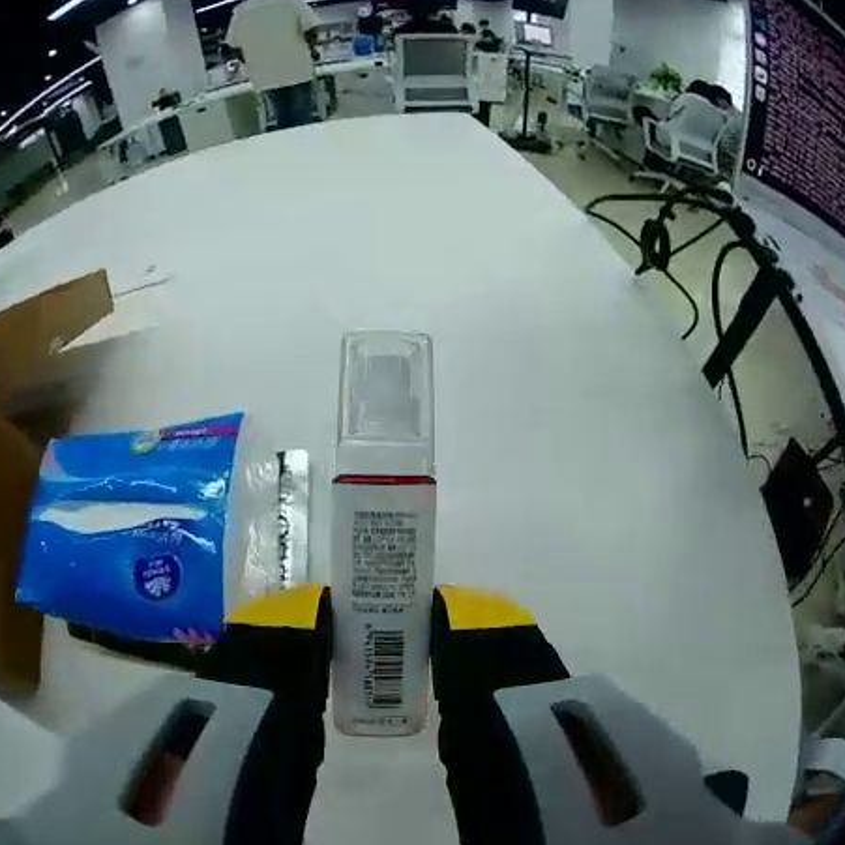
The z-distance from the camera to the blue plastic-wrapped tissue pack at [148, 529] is 12.9 cm.
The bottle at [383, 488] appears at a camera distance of 9.8 cm.
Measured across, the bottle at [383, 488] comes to 2.6 cm.
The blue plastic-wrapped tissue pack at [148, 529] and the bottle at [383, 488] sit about 9.7 cm from each other.
